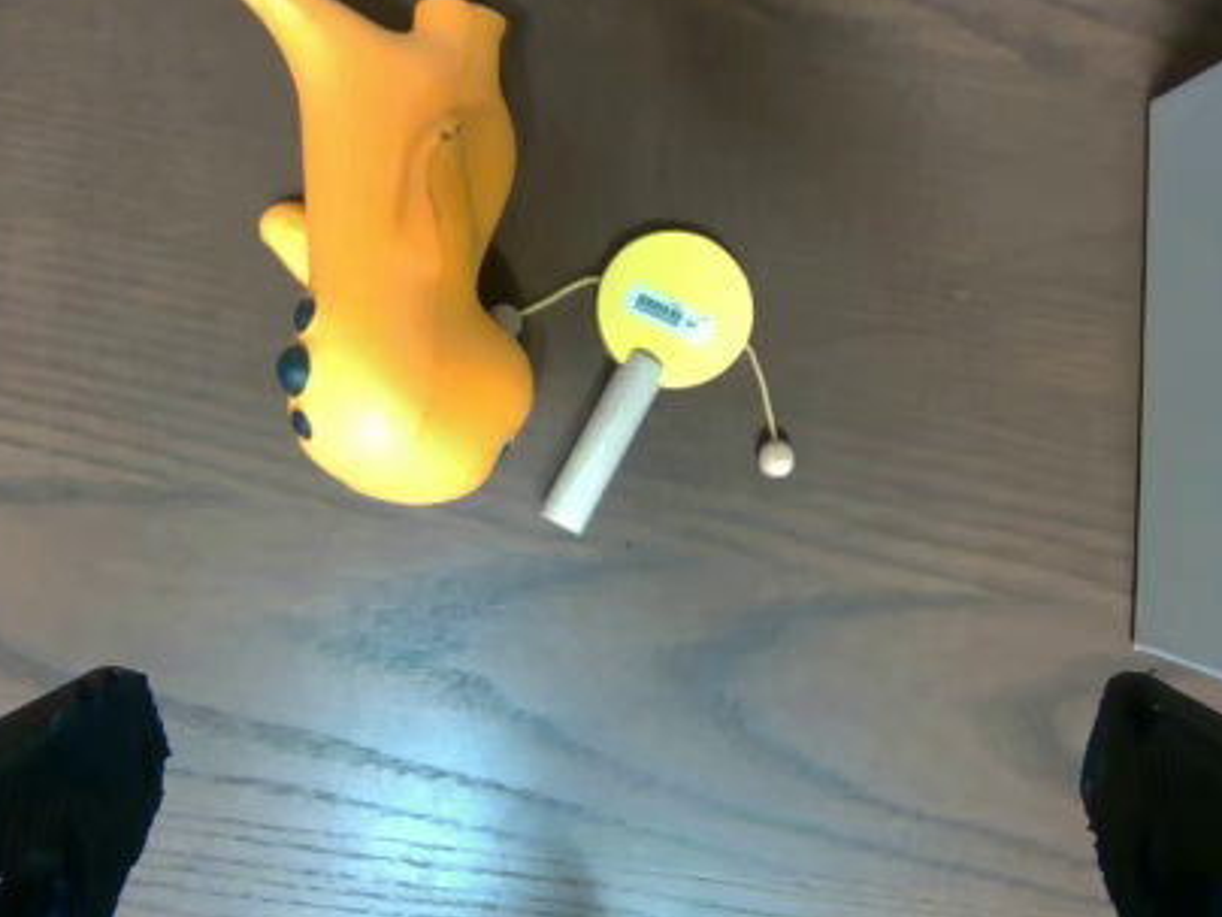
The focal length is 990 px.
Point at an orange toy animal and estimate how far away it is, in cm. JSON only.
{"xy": [403, 370], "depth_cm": 25.2}
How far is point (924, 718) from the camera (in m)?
0.319
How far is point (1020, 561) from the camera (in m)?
0.324
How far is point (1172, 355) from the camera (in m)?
0.314
